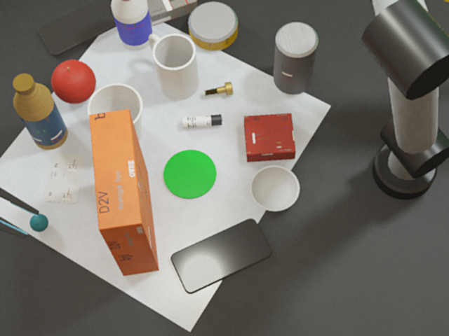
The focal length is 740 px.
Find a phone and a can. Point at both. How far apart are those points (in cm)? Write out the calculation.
Phone: pixel (220, 255), depth ≈ 112.5 cm
Can: pixel (295, 58), depth ≈ 114.3 cm
Gap across the image ≈ 32.4 cm
Depth gap = 114.3 - 112.5 = 1.8 cm
Distance = √(gap across the image² + depth gap²) = √(32.4² + 1.8²) = 32.4 cm
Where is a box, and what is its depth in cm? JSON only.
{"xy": [123, 192], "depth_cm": 95.6}
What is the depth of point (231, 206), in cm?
116.8
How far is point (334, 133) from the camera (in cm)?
121.7
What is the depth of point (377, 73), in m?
1.26
